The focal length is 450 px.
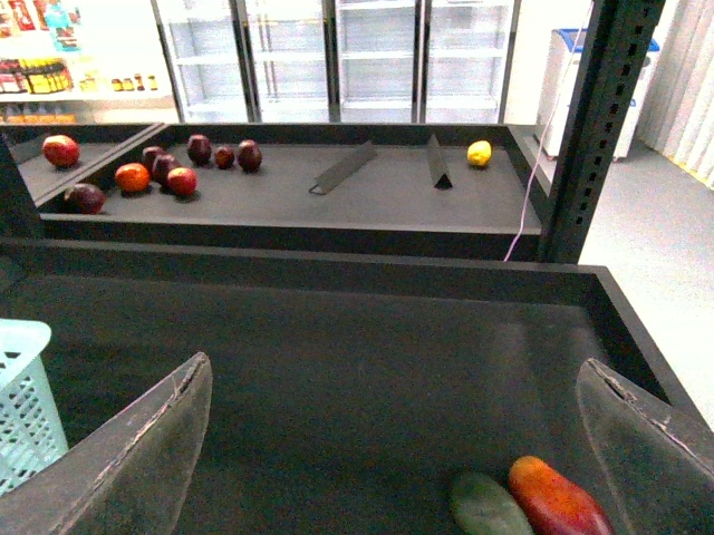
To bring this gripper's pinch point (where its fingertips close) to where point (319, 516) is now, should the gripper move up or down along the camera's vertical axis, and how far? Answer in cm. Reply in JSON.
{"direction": "down", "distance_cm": 24.1}

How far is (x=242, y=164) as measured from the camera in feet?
4.26

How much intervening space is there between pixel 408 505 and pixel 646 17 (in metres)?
0.69

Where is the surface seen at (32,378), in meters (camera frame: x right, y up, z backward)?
(-0.314, -0.102, -0.425)

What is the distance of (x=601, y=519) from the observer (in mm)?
434

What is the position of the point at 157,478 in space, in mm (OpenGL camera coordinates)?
(-35, -36, -76)

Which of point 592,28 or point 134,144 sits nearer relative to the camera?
point 592,28

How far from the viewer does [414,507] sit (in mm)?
477

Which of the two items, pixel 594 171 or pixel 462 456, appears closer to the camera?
pixel 462 456

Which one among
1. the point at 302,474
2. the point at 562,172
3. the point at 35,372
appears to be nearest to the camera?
the point at 35,372

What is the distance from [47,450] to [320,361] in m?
0.35

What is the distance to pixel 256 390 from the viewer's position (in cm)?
63.3

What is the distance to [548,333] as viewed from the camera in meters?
0.72

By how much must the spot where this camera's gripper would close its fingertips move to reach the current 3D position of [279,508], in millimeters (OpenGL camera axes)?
(-94, -238, -386)

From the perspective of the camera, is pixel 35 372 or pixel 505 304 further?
pixel 505 304

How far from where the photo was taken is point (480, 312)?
2.527ft

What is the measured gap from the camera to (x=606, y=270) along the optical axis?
29.89 inches

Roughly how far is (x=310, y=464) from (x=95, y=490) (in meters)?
0.51

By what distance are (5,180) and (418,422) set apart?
0.89 m

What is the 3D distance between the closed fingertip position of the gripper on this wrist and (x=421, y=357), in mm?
602

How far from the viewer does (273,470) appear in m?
0.53

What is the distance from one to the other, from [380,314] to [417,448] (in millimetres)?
273

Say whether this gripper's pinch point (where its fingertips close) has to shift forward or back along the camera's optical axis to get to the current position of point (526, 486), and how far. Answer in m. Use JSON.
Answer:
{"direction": "forward", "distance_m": 0.372}

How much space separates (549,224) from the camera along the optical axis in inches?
31.53

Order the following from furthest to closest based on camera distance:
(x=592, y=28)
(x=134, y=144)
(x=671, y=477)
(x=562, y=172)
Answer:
(x=134, y=144) → (x=562, y=172) → (x=592, y=28) → (x=671, y=477)

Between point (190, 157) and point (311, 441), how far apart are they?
1101mm

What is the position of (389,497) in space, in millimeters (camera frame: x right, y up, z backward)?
(36, -249, -489)
